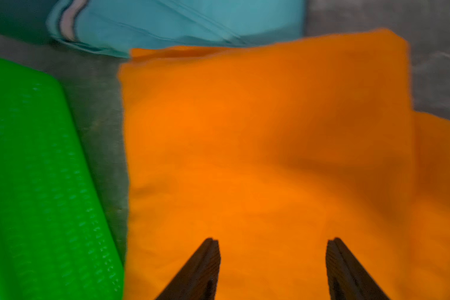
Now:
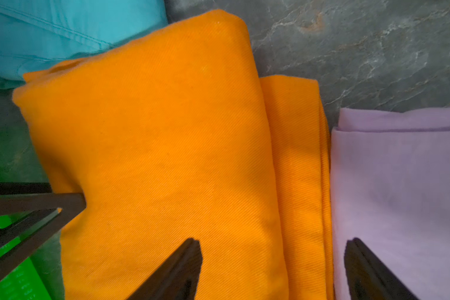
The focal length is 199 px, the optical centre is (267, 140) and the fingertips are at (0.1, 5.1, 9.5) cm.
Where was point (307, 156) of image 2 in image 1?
[447, 214]
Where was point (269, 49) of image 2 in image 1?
[422, 79]
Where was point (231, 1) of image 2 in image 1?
[385, 16]
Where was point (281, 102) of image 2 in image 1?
[429, 146]
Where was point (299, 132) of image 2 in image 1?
[444, 185]
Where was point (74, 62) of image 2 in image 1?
[195, 49]
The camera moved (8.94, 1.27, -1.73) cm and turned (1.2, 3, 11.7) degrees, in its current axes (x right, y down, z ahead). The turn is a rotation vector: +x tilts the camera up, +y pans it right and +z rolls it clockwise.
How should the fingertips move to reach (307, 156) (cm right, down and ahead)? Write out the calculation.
In image 1: (447, 214)
Lens distortion: small
Corrected for the turn = (447, 214) rotated by (-1.2, -3, -11.7) degrees = (441, 180)
Shift in x = 441 - 307 = 134 px
Pixels from centre = 441 - 267 = 174 px
Depth = (focal length · move right - pixels from centre · move ahead) / shift = (199 · 8.94 - 174 · (-1.73)) / 134 = (1779.06 - (-301.02)) / 134 = 2080.08 / 134 = 15.5 cm
Right of the camera = (x - centre x) · depth / focal length = (307 - 267) · 15.5 / 199 = 3.1 cm
Down from the camera = (y - centre y) · depth / focal length = (156 - 140) · 15.5 / 199 = 1.2 cm
From the fingertips = (right, down, depth) - fingertips = (3.1, 1.2, 15.5) - (0.1, 5.1, 9.5) = (3.0, -3.9, 6.0) cm
Between the fingers? no
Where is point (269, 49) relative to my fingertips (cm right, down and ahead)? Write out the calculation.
In image 1: (422, 79)
Lens distortion: small
Corrected for the turn = (422, 79) rotated by (-1.2, -3, -11.7) degrees = (391, 58)
Shift in x = 391 - 269 = 122 px
Pixels from centre = 391 - 267 = 124 px
Depth = (focal length · move right - pixels from centre · move ahead) / shift = (199 · 8.94 - 124 · (-1.73)) / 122 = (1779.06 - (-214.52)) / 122 = 1993.58 / 122 = 16.3 cm
Right of the camera ≈ 0.2 cm
Down from the camera ≈ -7.0 cm
From the fingertips = (right, down, depth) - fingertips = (0.2, -7.0, 16.3) - (0.1, 5.1, 9.5) = (0.1, -12.1, 6.8) cm
Between the fingers? no
